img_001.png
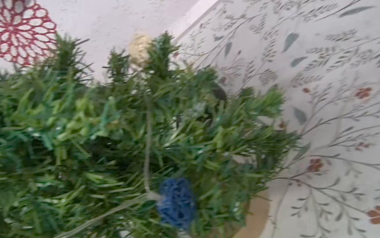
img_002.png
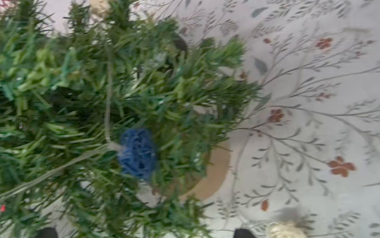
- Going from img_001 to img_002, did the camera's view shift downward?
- yes
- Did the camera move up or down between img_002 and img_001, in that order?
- up
